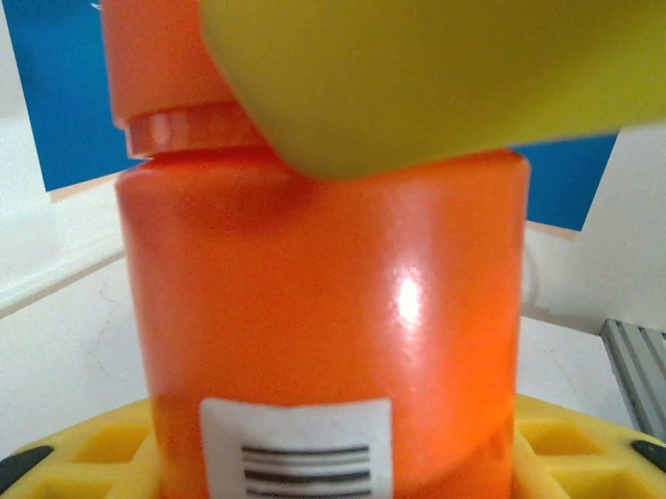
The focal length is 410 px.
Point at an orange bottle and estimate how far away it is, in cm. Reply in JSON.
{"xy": [329, 322], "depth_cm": 4.6}
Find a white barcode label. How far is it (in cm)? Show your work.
Pixel: (264, 451)
Edge pixels: (203, 448), (391, 448)
Span in the image = 391 - 203 = 188 px
Real span ≈ 2.4 cm
Depth = focal length · real span / span in the image = 410 · 2.4 / 188 = 5.2 cm
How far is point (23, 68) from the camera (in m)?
0.462
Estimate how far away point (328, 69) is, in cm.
4.2
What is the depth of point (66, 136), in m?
0.527
